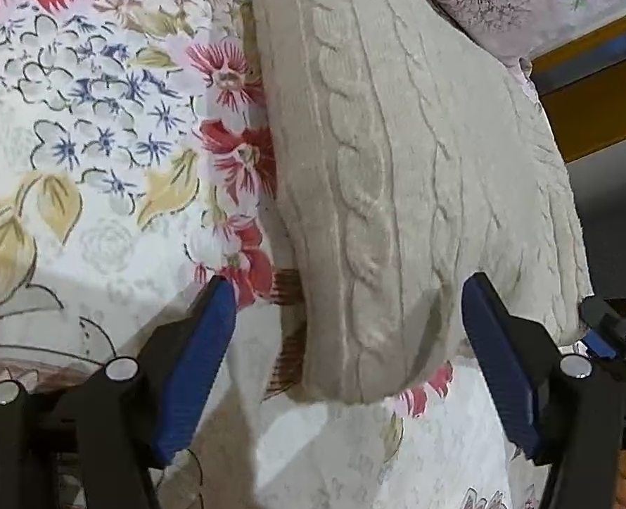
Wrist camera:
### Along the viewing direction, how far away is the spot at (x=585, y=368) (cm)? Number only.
7.2

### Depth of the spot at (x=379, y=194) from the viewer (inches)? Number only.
4.9

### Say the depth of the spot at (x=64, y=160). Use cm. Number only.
9.9

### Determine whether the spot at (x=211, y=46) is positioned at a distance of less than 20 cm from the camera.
yep

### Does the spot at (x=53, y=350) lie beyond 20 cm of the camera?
nope

